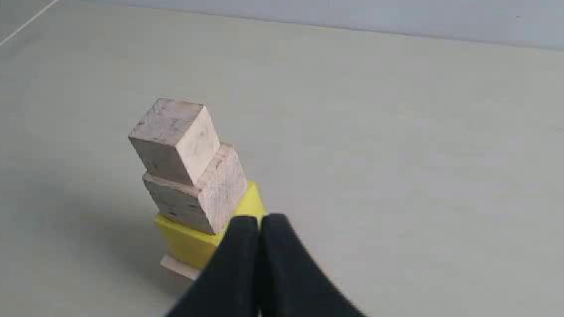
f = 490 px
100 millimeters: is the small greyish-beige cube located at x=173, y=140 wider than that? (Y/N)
N
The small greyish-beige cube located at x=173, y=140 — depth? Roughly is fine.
31 centimeters
